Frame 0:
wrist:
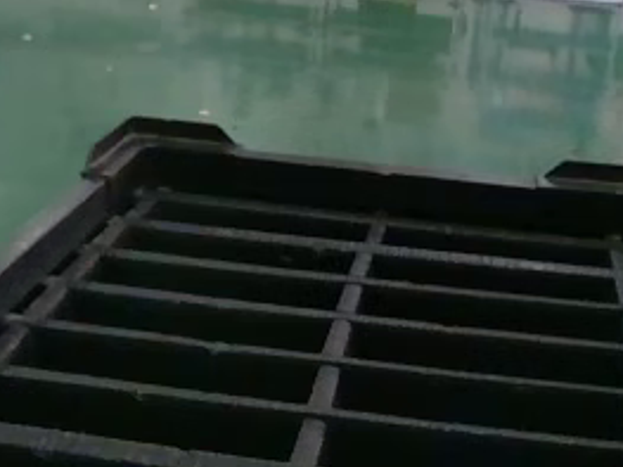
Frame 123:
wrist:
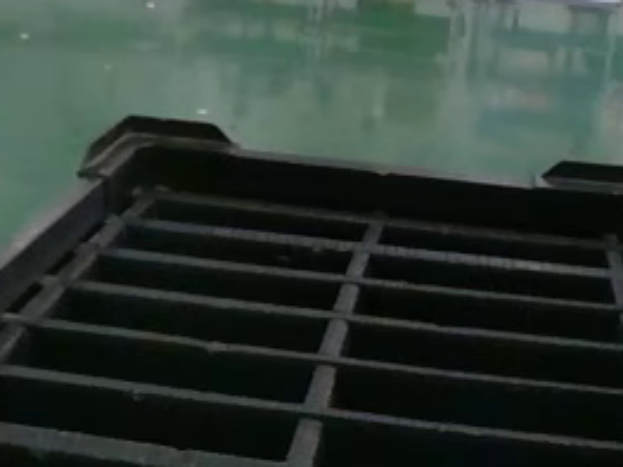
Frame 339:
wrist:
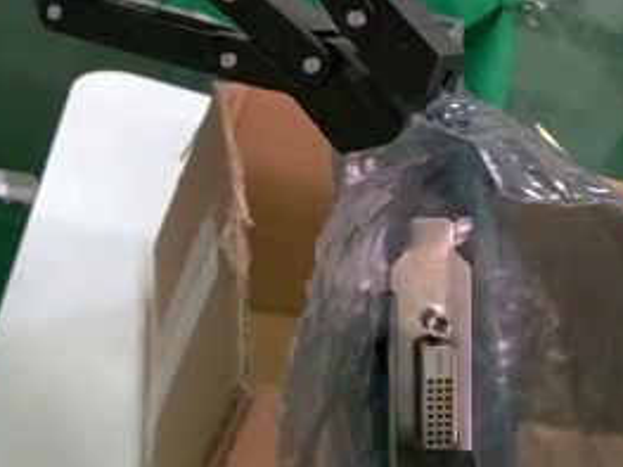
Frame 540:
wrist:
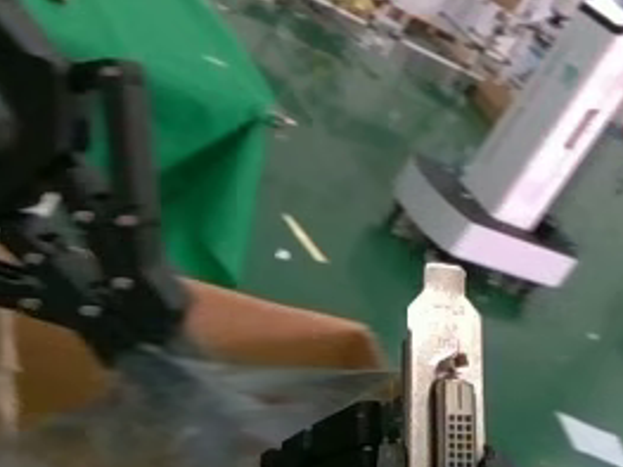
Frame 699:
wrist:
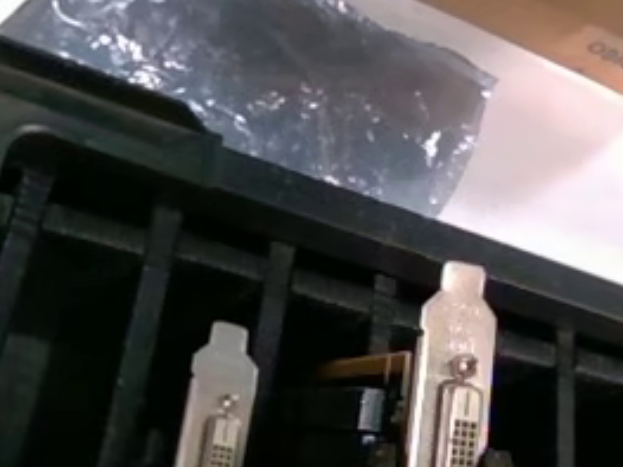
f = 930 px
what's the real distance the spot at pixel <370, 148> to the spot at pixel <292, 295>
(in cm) 17.6 cm
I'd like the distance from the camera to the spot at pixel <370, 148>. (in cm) That's 47.0 cm.
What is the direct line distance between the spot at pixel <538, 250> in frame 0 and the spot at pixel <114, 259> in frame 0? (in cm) It comes to 23.8 cm.
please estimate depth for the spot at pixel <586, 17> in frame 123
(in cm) It's about 587.2 cm away.
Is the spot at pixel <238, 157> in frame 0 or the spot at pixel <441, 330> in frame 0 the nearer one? Should be the spot at pixel <441, 330> in frame 0.
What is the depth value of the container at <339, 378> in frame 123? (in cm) The camera is 41.1 cm from the container at <339, 378> in frame 123.
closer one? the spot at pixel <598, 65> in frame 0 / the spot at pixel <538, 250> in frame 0 the spot at pixel <538, 250> in frame 0
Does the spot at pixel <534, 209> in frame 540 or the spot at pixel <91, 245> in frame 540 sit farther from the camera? It would be the spot at pixel <534, 209> in frame 540.
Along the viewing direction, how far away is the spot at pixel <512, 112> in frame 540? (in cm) Estimated at 339.9 cm.
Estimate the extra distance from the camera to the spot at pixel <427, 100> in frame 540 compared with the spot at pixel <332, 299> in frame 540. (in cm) It's 293.5 cm farther away.
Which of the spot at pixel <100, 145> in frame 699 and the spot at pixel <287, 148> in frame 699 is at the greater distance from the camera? The farther one is the spot at pixel <287, 148> in frame 699.
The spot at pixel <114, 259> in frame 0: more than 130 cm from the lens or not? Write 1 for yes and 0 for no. 0
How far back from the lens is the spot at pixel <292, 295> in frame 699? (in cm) It's roughly 31.0 cm from the lens.
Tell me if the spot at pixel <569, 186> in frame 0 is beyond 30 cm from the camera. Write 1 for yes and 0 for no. 1
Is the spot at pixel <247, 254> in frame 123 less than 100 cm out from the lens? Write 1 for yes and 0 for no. 1
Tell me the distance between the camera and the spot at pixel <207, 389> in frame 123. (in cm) It's about 42.1 cm away.
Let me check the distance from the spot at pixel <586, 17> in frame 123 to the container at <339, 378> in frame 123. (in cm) Estimated: 593.2 cm.
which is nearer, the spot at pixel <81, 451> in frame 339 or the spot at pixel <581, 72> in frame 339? Closer: the spot at pixel <81, 451> in frame 339
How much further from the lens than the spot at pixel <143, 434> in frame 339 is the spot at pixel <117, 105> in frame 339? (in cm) Depth difference is 25.3 cm.
